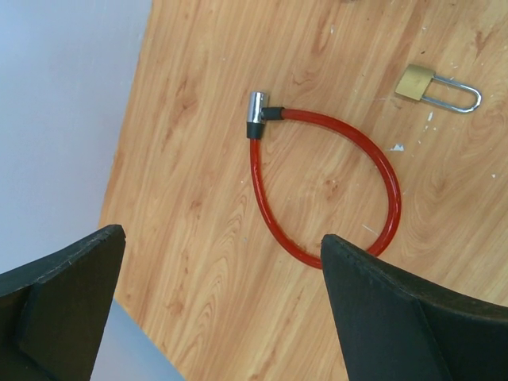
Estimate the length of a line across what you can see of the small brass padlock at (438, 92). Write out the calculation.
Physical span: about 2.7 cm
Edge pixels: (435, 104), (444, 78)
Span in the image = sqrt((444 - 435)^2 + (104 - 78)^2) = 28 px
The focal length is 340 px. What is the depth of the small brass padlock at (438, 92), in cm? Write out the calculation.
Distance from the camera = focal length * physical span / span in the image = 340 * 2.7 / 28 = 32.8 cm
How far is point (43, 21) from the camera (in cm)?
49.6
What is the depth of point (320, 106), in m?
0.413
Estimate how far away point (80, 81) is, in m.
0.576
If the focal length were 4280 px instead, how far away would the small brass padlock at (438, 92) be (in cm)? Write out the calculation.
Distance from the camera = focal length * physical span / span in the image = 4280 * 2.7 / 28 = 412.7 cm
